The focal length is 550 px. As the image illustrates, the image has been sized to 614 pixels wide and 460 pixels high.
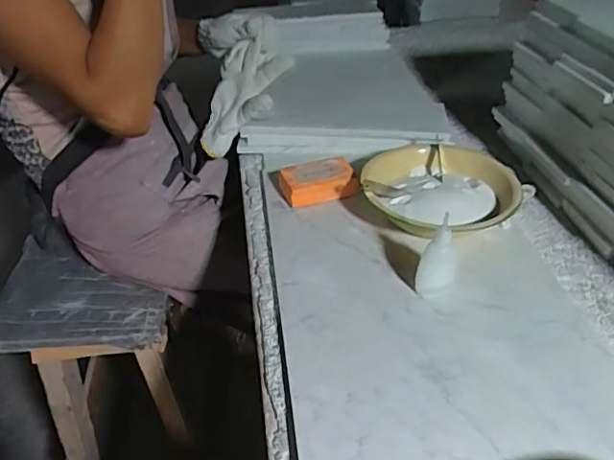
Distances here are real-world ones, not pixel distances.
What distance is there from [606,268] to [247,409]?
0.84 meters

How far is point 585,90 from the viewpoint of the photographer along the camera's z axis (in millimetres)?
626

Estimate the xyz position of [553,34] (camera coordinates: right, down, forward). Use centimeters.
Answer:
(29.7, -23.7, 66.4)

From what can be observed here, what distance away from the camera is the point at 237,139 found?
0.81 meters

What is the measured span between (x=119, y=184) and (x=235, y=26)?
0.922ft

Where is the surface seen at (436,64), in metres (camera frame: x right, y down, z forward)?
(0.246, -0.313, 1.042)

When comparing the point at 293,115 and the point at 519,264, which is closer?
the point at 519,264

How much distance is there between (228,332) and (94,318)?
0.40 meters

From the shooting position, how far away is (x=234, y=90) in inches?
30.83

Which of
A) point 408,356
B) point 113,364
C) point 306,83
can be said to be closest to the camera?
point 408,356

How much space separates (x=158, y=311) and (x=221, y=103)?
0.32 metres

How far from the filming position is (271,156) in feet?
2.64

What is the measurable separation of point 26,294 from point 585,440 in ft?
2.50

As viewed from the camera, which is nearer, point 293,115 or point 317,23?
point 293,115

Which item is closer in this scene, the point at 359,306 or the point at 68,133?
the point at 359,306

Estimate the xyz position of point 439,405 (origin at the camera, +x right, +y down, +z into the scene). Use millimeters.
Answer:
(115, 153, 477)

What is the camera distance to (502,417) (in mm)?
466

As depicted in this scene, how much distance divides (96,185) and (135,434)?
80.2cm

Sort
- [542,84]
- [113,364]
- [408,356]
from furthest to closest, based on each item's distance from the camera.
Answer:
[113,364], [542,84], [408,356]

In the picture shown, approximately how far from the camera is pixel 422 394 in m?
0.48

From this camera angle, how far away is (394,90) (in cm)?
92.1

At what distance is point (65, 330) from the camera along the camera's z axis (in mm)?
766

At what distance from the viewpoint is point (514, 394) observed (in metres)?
0.48
